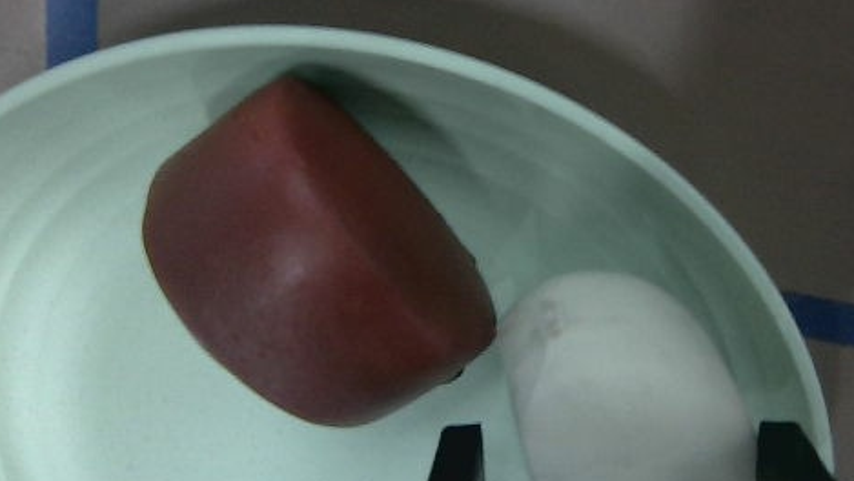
<question>What distance separates the white bean-shaped bun at (630,463) from the camera, in cm? A rough figure will do. Tell me briefly.</question>
<answer>Close to 15 cm.</answer>
<question>How wide do my fingers need to spread to hold the reddish-brown flat-topped bun at (314,261), in cm? A rough figure will do. Tell me briefly.</question>
<answer>The reddish-brown flat-topped bun at (314,261): about 6 cm.</answer>
<question>Of the pale green plate and the reddish-brown flat-topped bun at (314,261), which lies nearer to the camera? Answer in a sentence.</question>
<answer>The reddish-brown flat-topped bun is nearer the lens.</answer>
<question>distance between the reddish-brown flat-topped bun at (314,261) and the white bean-shaped bun at (630,463), in cm? A rough figure will do. Tell me briefly.</question>
<answer>About 6 cm apart.</answer>
